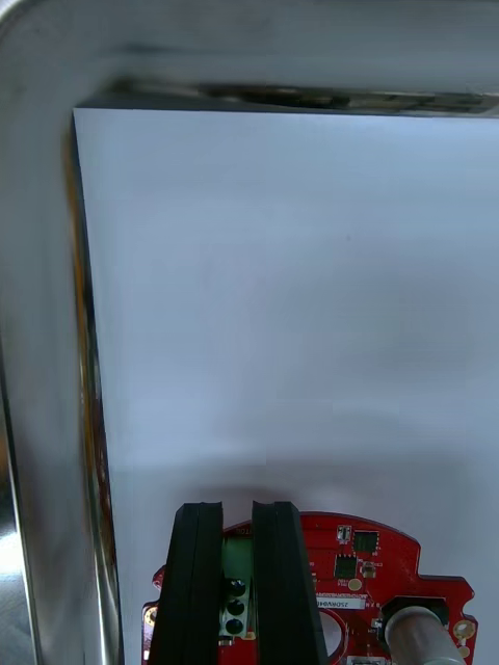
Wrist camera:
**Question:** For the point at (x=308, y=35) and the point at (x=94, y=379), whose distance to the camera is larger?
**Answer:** The point at (x=94, y=379).

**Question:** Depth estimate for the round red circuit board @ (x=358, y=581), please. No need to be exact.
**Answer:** 0.12 meters.

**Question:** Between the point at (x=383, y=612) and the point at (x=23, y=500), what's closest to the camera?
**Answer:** The point at (x=23, y=500).

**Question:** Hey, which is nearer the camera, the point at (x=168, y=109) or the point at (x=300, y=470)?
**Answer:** The point at (x=168, y=109).

